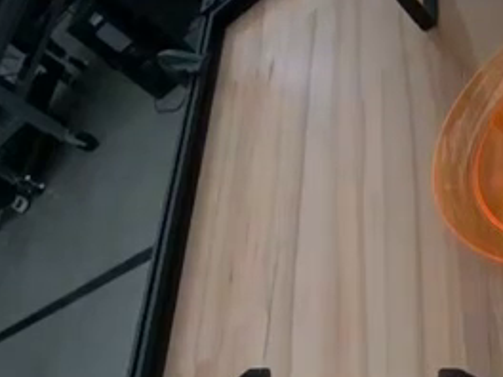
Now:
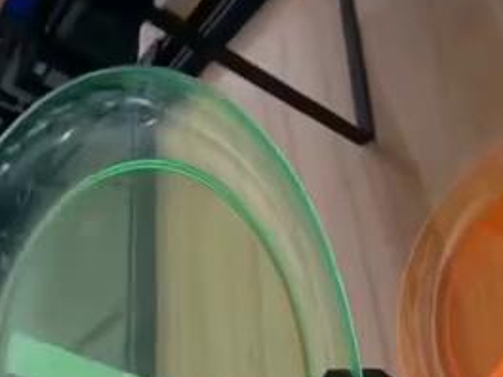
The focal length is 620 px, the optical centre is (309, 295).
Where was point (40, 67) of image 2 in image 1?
[96, 18]
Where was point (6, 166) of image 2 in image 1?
moved
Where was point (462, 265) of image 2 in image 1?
[498, 114]
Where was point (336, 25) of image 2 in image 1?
out of view
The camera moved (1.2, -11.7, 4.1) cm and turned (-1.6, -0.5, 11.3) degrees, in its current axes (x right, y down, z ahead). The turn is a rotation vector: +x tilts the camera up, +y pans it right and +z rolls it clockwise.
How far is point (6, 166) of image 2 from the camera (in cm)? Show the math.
In image 1: it moved, so can't triangulate
Depth ~ 17.9 cm
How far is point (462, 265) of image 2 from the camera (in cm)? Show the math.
In image 1: (498, 114)
Lens distortion: small
Without the rotation = (498, 114) rotated by (1.6, 0.5, -11.3) degrees = (464, 60)
Parallax in y = 60 - 265 = -205 px
Pixels from centre = 60 - 295 = -235 px
Depth = (focal length * move down - pixels from centre * move ahead) / parallax = (620 * (-11.7) - (-235) * 4.1) / (-205) = (-7254 - (-963.5)) / (-205) = -6290.5 / (-205) = 30.7 cm
